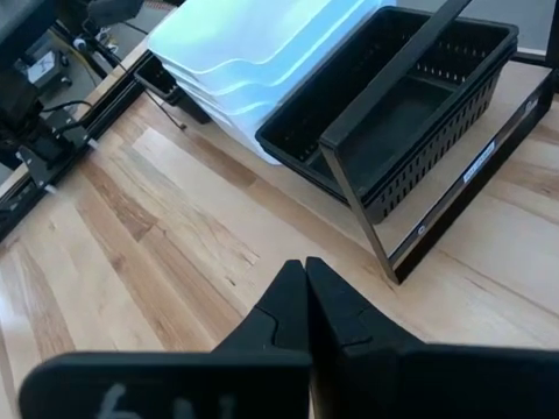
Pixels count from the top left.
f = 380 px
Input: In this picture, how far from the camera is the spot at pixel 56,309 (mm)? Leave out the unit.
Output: 489
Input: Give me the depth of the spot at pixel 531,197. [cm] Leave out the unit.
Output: 30.5
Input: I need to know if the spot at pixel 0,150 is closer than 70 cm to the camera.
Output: no
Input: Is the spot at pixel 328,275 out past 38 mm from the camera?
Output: yes
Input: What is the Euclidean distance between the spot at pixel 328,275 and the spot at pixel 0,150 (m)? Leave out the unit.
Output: 1.168
